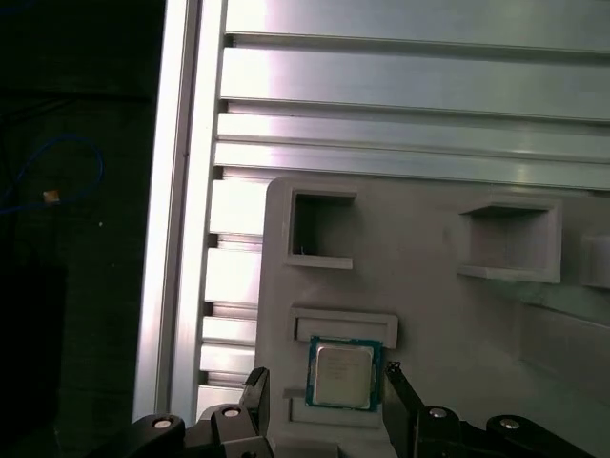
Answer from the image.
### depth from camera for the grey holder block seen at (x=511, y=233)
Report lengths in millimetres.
I'd estimate 200 millimetres.

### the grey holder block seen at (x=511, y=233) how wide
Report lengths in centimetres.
I'd say 5.0 centimetres.

